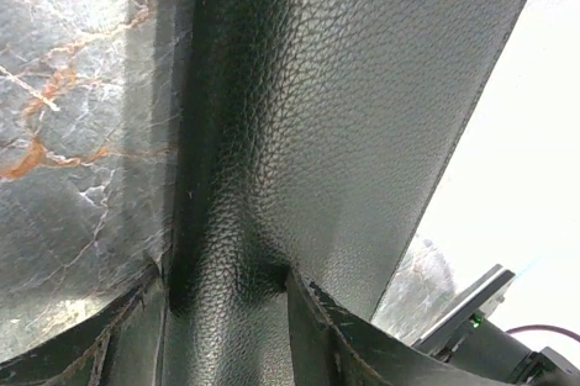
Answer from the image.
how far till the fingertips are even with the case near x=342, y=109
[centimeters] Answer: 2.6 cm forward.
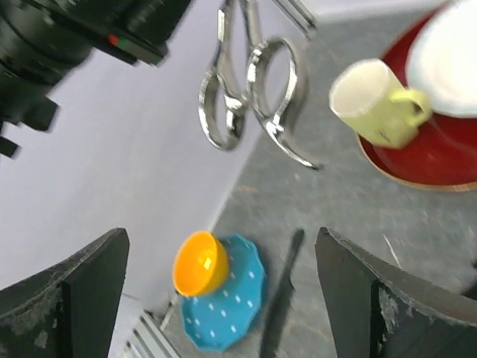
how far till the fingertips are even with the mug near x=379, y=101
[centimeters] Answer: 29.6 cm forward.
